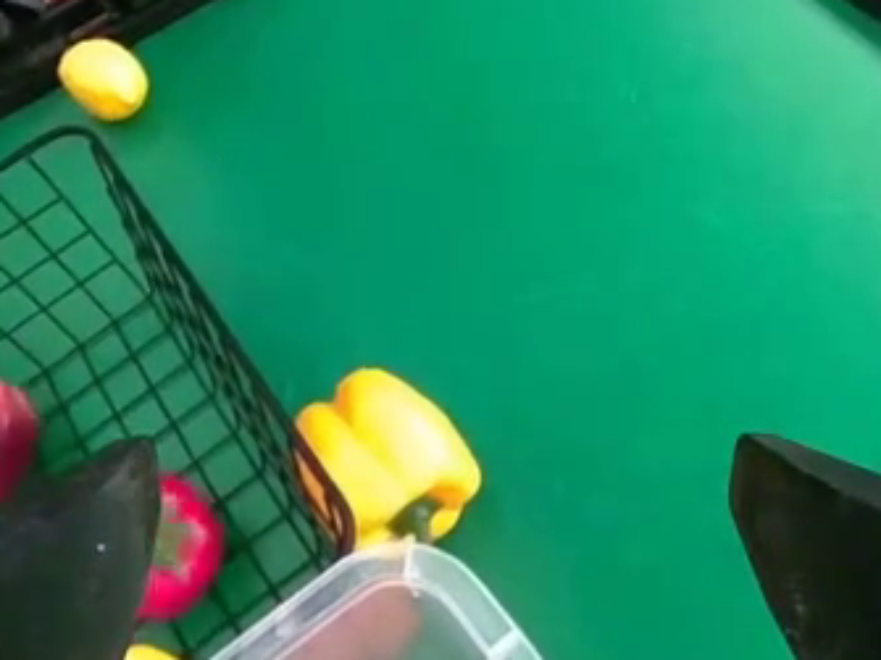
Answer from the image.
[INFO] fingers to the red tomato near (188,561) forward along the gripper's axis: 23.6cm
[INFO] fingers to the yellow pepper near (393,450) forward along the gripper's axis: 23.6cm
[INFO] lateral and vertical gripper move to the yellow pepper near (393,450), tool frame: left 0.6cm and down 12.7cm
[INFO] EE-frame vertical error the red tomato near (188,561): down 18.6cm
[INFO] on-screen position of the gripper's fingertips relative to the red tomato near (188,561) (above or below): above
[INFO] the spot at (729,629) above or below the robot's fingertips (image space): below
